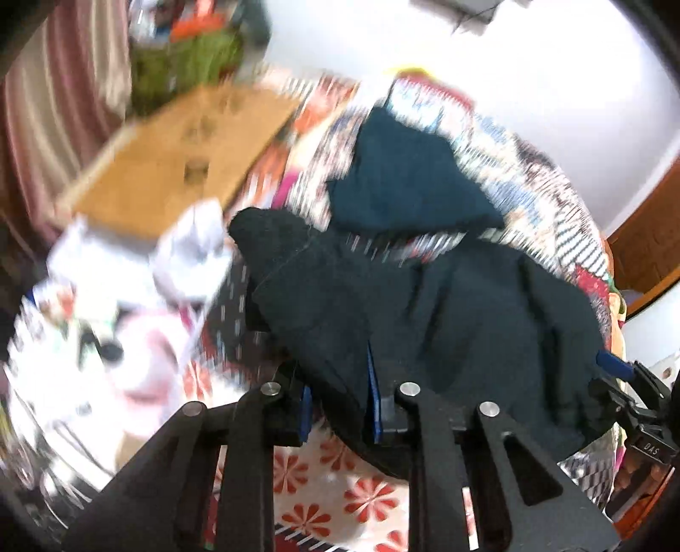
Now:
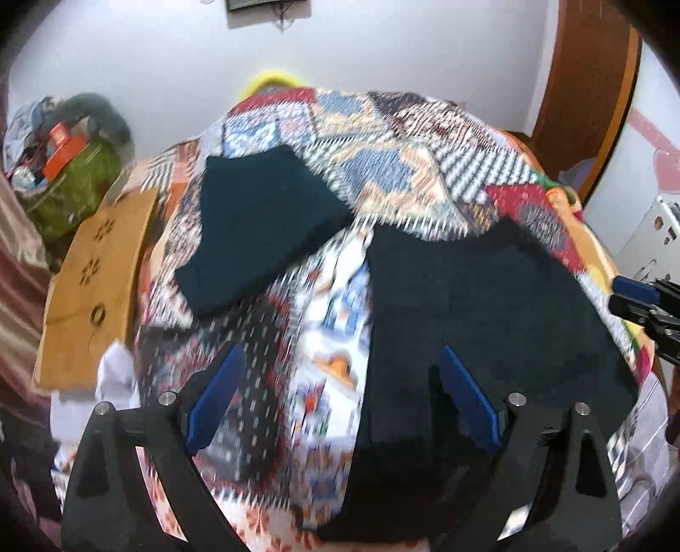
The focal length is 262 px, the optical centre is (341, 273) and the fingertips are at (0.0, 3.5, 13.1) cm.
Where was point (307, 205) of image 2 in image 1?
[462, 195]
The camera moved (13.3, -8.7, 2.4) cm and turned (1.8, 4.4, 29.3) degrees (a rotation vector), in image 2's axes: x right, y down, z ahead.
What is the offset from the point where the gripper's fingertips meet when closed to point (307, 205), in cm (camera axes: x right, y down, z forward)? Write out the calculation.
Same point in image 1: (462, 195)
Lens distortion: too large to triangulate
Depth by eye ≈ 33.6 cm
Right of the camera ≈ -4.6 cm
Down from the camera ≈ -9.0 cm
Offset = (right, down, depth) − fingertips = (-4.6, -9.0, 33.6) − (0.0, 3.5, 13.1) = (-4.6, -12.5, 20.5) cm
Between the fingers? no
